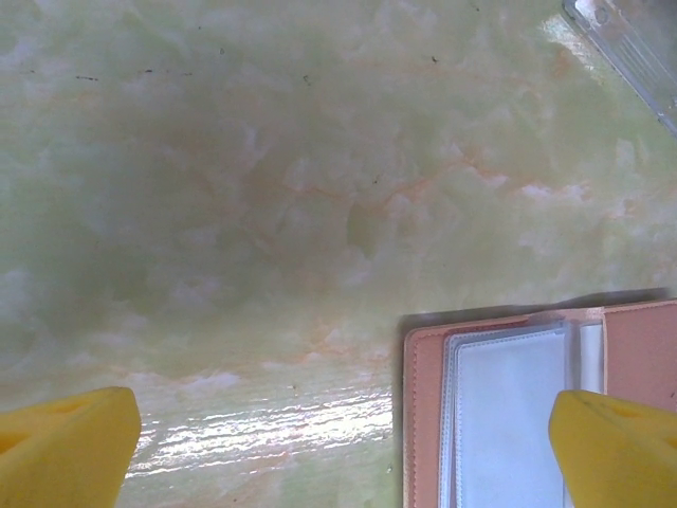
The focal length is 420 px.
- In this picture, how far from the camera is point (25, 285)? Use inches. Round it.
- 5 inches
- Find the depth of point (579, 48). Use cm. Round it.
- 19 centimetres
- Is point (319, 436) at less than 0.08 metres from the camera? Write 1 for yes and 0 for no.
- 0
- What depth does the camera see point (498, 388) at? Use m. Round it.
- 0.17 metres
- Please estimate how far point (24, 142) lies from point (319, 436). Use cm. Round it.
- 13 centimetres
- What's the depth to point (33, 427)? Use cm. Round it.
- 7 centimetres
